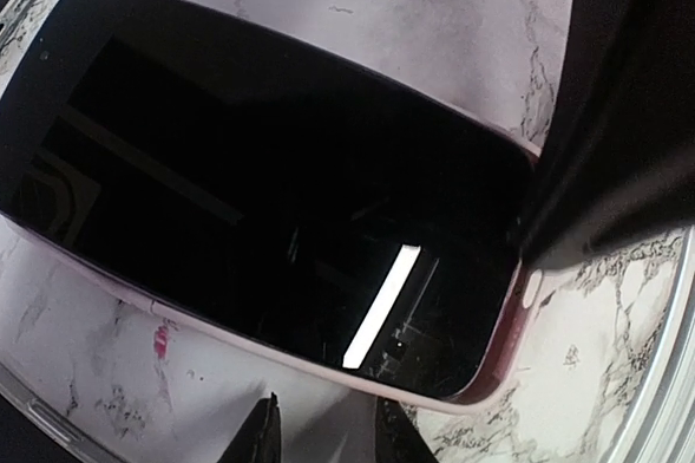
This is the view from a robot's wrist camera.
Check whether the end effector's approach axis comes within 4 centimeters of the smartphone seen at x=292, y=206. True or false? false
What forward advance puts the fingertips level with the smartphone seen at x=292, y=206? 1.8 centimeters
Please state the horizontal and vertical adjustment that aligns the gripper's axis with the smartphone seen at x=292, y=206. left 0.8 centimeters, then up 5.1 centimeters
